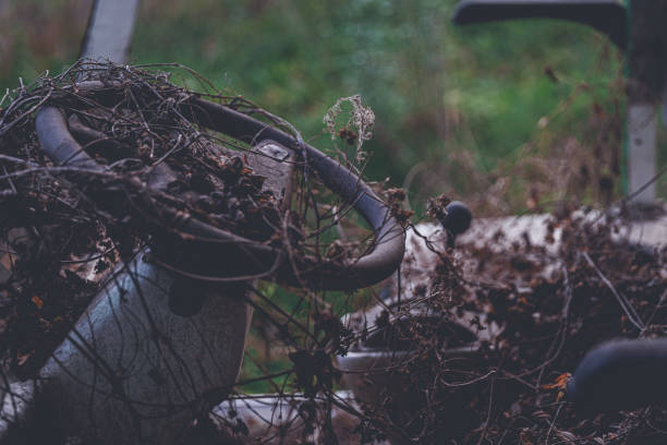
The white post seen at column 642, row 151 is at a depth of 5.0 feet.
